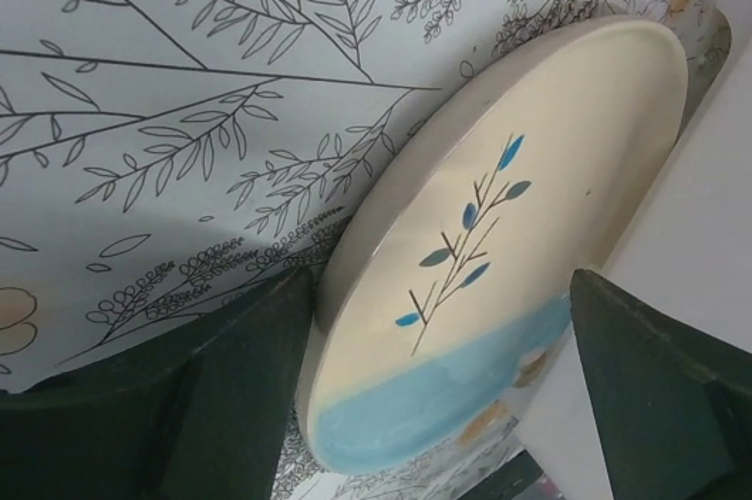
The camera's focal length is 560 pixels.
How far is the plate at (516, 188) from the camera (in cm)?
19.3
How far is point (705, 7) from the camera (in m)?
0.24
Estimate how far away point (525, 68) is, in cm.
14.9
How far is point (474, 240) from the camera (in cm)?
19.5
